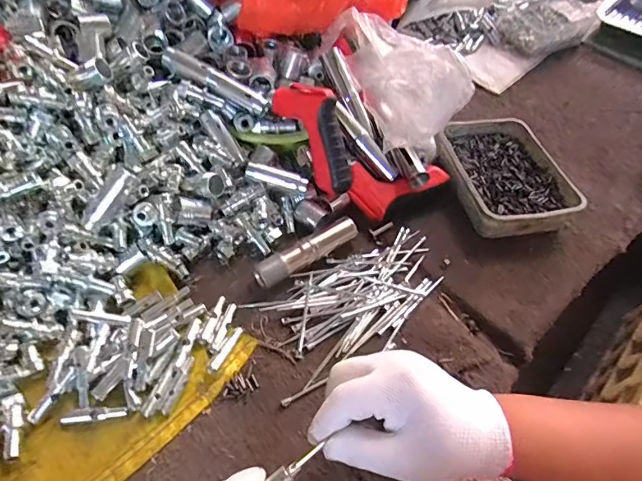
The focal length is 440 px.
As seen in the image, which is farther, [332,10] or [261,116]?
[332,10]

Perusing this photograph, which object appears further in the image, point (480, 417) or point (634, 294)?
point (634, 294)

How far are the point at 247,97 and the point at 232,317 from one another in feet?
0.860

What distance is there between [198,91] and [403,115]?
247 millimetres

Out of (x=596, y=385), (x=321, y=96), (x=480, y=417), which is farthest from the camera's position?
(x=596, y=385)

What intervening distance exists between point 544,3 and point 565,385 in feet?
2.866

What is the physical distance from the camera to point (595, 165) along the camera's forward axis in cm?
68.2

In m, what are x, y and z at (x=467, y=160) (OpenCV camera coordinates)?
(0.199, -0.109, 0.605)

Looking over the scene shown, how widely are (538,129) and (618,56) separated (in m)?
0.404

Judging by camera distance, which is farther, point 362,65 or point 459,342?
point 362,65

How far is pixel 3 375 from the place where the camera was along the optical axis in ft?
1.229

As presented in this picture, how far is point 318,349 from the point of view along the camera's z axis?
1.398 ft

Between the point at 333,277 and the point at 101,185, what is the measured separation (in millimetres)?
260

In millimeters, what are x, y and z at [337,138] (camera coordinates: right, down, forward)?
(19, -118, 512)

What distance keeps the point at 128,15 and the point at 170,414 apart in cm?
47.9

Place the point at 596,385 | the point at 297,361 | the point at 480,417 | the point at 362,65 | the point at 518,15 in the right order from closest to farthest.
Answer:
the point at 480,417, the point at 297,361, the point at 362,65, the point at 596,385, the point at 518,15

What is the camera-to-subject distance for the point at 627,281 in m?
1.170

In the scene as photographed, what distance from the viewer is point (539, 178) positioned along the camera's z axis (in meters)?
0.577

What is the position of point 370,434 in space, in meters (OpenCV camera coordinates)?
(0.032, 0.124, 0.284)

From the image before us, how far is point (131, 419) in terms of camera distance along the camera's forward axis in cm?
37.5

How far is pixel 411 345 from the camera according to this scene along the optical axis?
438 millimetres

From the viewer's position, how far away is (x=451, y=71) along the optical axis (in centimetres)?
55.4

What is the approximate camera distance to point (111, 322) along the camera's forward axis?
419mm
